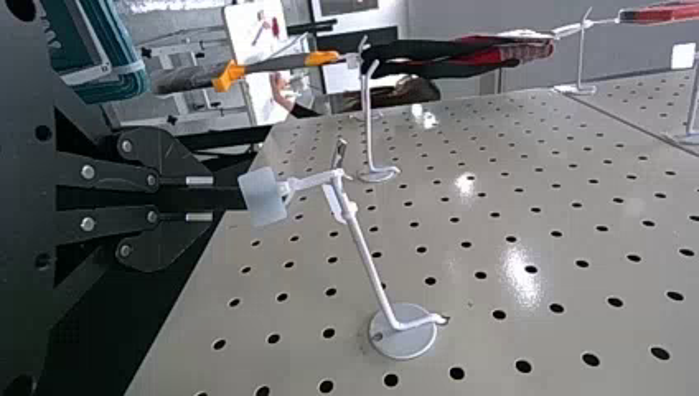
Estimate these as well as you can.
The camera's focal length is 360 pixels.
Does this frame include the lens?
No

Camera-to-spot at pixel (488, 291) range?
195 millimeters

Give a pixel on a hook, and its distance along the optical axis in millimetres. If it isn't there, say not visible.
(366, 254), 157 millimeters

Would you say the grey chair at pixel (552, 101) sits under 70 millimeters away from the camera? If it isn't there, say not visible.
not visible

